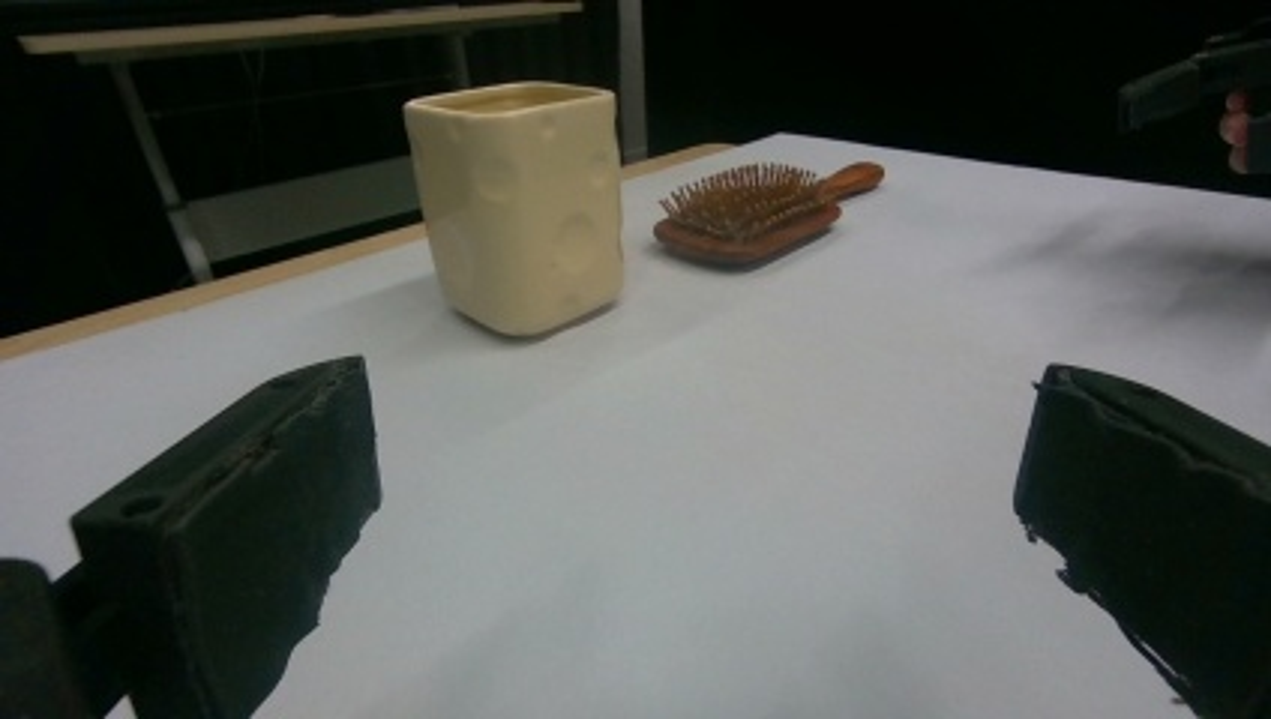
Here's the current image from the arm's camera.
Edge to edge, how wide is the cream-coloured container? Answer: 9.8 cm
Find the depth of the cream-coloured container. Answer: 27.9 cm
What's the distance to the hairbrush from the camera position? Answer: 42.2 cm
